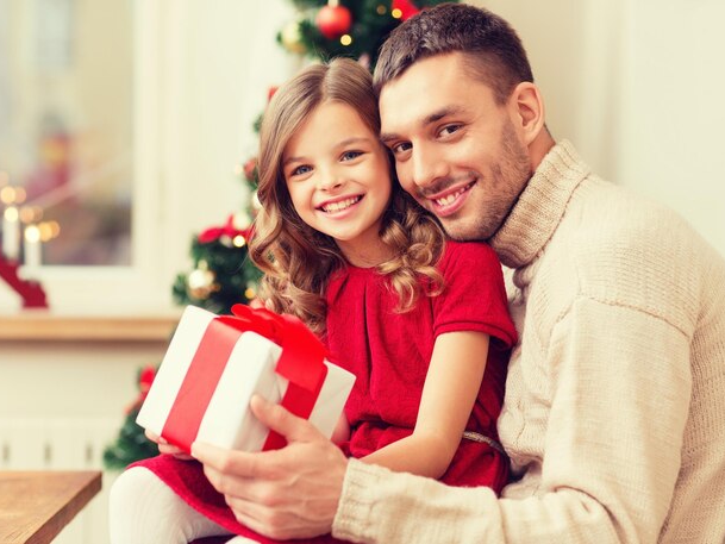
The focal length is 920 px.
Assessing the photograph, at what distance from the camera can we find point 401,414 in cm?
150

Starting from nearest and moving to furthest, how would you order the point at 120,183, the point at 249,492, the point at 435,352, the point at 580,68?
1. the point at 249,492
2. the point at 435,352
3. the point at 580,68
4. the point at 120,183

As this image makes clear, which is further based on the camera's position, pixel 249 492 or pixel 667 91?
pixel 667 91

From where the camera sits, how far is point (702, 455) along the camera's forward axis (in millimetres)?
1306

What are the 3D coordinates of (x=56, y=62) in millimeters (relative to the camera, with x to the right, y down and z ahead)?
(-1007, -689, 3012)

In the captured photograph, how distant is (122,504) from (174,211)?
1.74 meters

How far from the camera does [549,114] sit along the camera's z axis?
2.59 metres

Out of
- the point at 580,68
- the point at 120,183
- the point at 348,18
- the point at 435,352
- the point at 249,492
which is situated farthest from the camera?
the point at 120,183

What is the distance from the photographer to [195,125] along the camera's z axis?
9.60ft

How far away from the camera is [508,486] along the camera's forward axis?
4.71 ft

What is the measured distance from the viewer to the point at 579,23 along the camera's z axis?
2573 millimetres

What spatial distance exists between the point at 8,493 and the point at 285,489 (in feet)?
2.28

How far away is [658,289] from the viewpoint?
1.23 m

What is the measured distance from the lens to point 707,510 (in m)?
1.31

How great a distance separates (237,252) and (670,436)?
1354mm

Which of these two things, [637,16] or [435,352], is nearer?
[435,352]

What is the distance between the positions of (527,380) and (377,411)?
272mm

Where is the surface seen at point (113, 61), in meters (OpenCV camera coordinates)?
(-0.82, -0.69, 3.01)

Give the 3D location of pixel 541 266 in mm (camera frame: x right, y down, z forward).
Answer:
(276, -9, 1417)

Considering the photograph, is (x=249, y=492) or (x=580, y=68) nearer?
(x=249, y=492)

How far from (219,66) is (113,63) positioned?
1.25ft

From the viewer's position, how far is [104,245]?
3065 mm

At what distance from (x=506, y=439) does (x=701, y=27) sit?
1.20m
